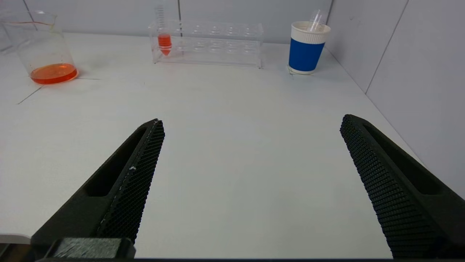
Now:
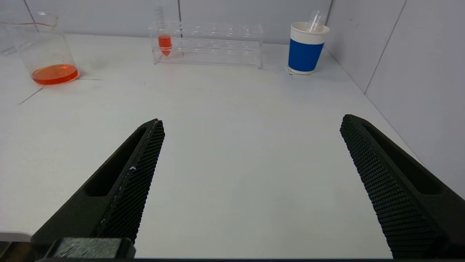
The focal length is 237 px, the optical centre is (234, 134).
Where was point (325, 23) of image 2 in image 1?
[326, 22]
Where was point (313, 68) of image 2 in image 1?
[313, 68]
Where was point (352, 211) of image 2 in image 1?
[354, 212]
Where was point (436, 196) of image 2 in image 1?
on the gripper
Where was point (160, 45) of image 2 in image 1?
[160, 44]
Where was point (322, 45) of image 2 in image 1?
[322, 44]
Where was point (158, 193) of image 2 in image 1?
[158, 194]
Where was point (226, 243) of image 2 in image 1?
[226, 245]
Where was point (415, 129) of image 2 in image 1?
[417, 129]
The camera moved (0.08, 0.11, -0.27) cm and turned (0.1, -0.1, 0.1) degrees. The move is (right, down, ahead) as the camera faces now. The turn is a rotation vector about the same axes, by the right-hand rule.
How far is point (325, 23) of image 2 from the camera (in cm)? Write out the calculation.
In image 1: (326, 22)
Lens distortion: small
With the camera's turn undone = (326, 22) rotated by (-0.1, 0.1, -0.1) degrees = (326, 22)
Shift in x = 326 - 325 = 1 px, too small to triangulate
Estimated depth ~ 64.4 cm
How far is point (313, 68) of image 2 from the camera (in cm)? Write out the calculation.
In image 1: (313, 68)
Lens distortion: small
With the camera's turn undone = (313, 68) rotated by (-0.1, 0.1, -0.1) degrees = (313, 68)
Shift in x = 313 - 313 = 0 px, too small to triangulate
Estimated depth ~ 50.8 cm
